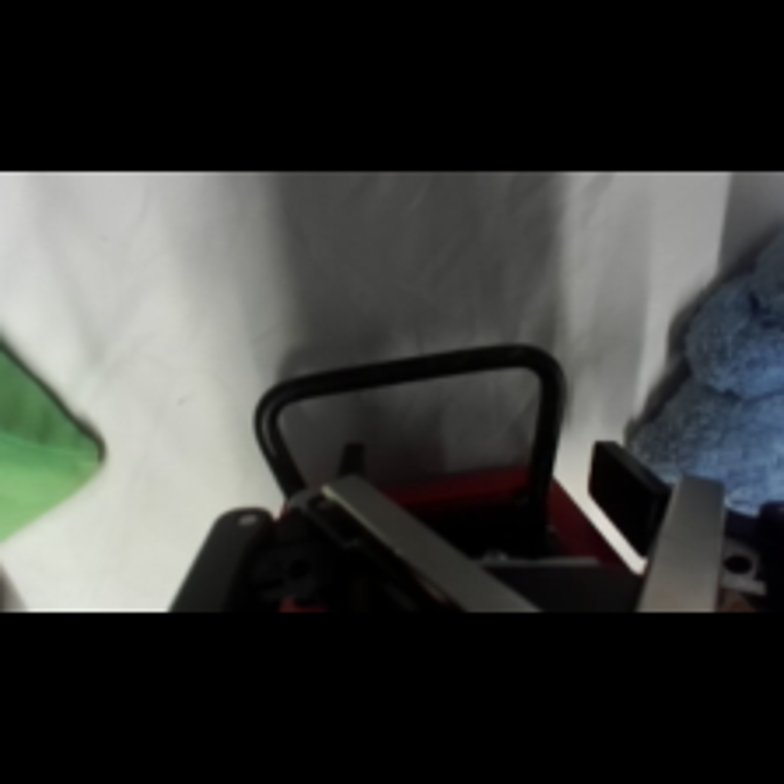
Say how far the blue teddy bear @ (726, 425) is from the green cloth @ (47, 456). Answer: The straight-line distance between the blue teddy bear @ (726, 425) and the green cloth @ (47, 456) is 24.9 centimetres.
